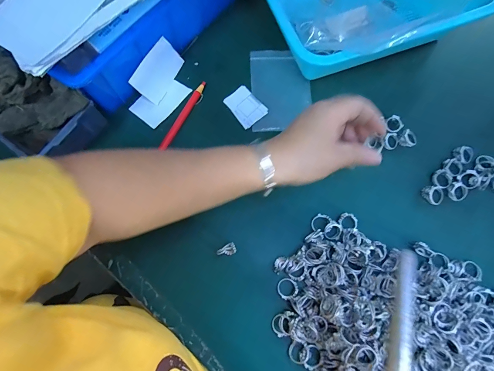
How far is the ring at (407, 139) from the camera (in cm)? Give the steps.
Edge pixels: (408, 128), (408, 147)
True size ~ 2.3 cm
Size in the image = 147 - 128 = 19 px
Focal length ~ 280 px
Distance = focal length * true size / size in the image = 280 * 2.3 / 19 = 33.9 cm
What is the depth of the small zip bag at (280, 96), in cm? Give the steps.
Edge pixels: (280, 51), (280, 131)
True size ~ 10.7 cm
Size in the image = 131 - 51 = 80 px
Distance = focal length * true size / size in the image = 280 * 10.7 / 80 = 37.5 cm
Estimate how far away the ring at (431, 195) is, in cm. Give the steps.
Edge pixels: (421, 194), (444, 194)
True size ~ 2.8 cm
Size in the image = 444 - 421 = 23 px
Distance = focal length * true size / size in the image = 280 * 2.8 / 23 = 34.1 cm
